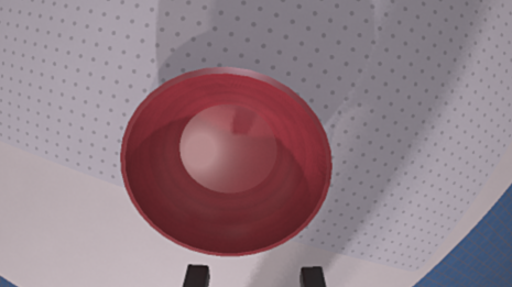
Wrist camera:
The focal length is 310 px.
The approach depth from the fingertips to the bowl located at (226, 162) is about 3 inches.
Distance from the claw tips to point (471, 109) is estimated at 7 inches.
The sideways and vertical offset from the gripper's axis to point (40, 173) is 7 inches to the left and 0 inches up.
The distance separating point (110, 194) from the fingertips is 5 inches.
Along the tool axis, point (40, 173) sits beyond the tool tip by 3 inches.
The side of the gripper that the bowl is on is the left.
